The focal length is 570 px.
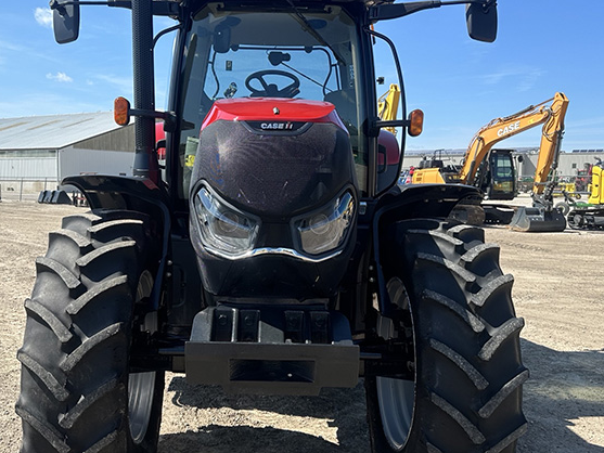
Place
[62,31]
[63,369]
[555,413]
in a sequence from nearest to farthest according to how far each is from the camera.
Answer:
[63,369]
[62,31]
[555,413]

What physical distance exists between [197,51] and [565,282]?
25.6 feet

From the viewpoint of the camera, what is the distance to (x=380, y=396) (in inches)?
126

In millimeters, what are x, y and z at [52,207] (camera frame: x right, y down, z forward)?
(-11371, -869, 25464)

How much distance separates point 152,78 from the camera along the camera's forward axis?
323cm

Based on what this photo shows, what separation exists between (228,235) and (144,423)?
4.06 feet

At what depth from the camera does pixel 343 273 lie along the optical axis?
2613 millimetres

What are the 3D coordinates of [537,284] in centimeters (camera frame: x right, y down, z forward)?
(362, 90, 904)

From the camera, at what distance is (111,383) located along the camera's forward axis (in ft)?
7.37

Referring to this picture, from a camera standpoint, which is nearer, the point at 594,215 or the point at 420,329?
the point at 420,329

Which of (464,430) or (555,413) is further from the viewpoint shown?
(555,413)

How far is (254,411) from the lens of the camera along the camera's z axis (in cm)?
385

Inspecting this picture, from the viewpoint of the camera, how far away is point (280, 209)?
7.83 feet

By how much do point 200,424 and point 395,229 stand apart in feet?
5.90

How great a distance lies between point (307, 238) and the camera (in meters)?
2.44

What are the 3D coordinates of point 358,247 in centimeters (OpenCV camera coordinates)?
(30, 11, 311)

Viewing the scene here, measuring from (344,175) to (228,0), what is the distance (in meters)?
1.48

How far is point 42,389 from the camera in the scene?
7.25 feet

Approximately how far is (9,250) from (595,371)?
10174 millimetres

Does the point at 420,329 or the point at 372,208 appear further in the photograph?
the point at 372,208

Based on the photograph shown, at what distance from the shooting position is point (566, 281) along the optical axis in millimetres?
9368

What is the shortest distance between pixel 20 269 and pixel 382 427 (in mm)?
7773

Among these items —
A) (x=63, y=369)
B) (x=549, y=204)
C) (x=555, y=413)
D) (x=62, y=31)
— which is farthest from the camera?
(x=549, y=204)
